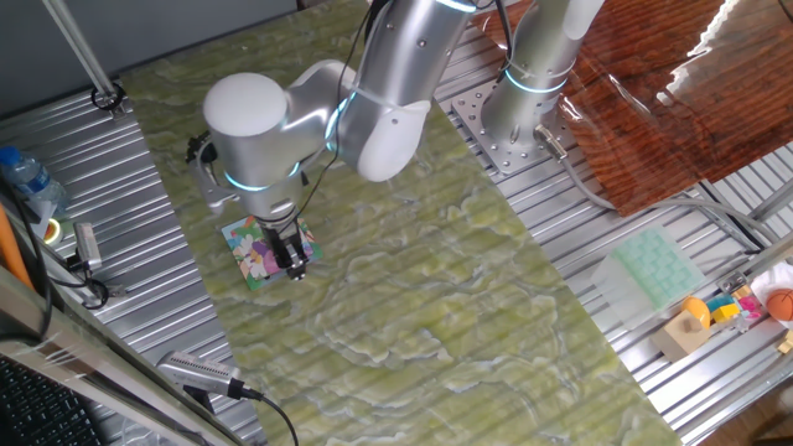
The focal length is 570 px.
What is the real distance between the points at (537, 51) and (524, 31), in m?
0.041
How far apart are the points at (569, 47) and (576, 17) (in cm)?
8.4
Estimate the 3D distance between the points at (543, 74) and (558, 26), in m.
0.113
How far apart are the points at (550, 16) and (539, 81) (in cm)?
14.4
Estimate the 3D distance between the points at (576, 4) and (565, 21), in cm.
4.5
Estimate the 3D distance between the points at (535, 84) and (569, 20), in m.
0.165
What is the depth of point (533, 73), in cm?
104.8
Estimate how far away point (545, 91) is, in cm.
108.3
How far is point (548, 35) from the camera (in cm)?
96.9
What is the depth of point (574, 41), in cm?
98.1
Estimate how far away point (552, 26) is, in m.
0.952
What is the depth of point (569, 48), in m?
0.994
